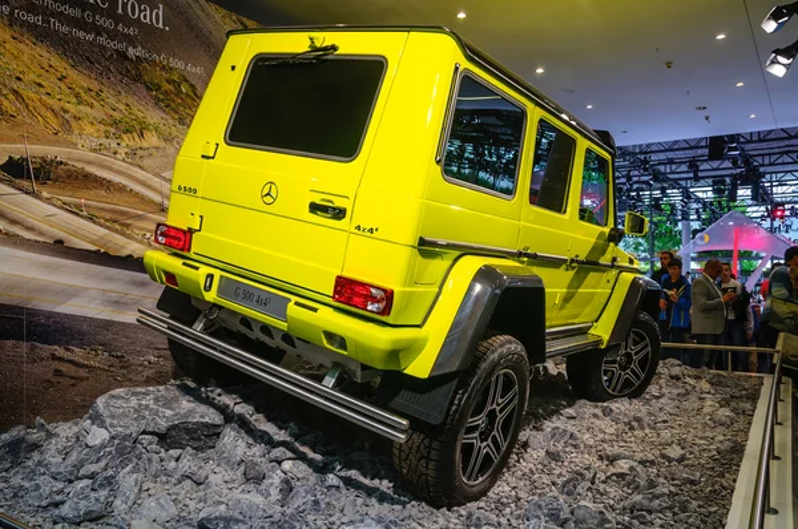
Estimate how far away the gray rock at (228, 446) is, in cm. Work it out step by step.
Endpoints: (240, 429), (222, 464)
Real size ≈ 21.5 cm
Size in the image = sqrt((240 - 222)^2 + (464 - 429)^2) = 39 px
Focal length ≈ 540 px
Depth = focal length * real size / size in the image = 540 * 21.5 / 39 = 297.7 cm
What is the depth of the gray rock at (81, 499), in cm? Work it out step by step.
Endpoints: (54, 513), (105, 513)
Real size ≈ 22.2 cm
Size in the image = 105 - 54 = 51 px
Depth = focal length * real size / size in the image = 540 * 22.2 / 51 = 235.1 cm
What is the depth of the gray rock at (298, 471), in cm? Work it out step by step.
Endpoints: (282, 461), (310, 477)
Real size ≈ 16.6 cm
Size in the image = sqrt((310 - 282)^2 + (477 - 461)^2) = 32 px
Depth = focal length * real size / size in the image = 540 * 16.6 / 32 = 280.1 cm
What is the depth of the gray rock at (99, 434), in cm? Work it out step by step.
Endpoints: (100, 427), (91, 447)
Real size ≈ 11.5 cm
Size in the image = sqrt((100 - 91)^2 + (447 - 427)^2) = 22 px
Depth = focal length * real size / size in the image = 540 * 11.5 / 22 = 282.3 cm
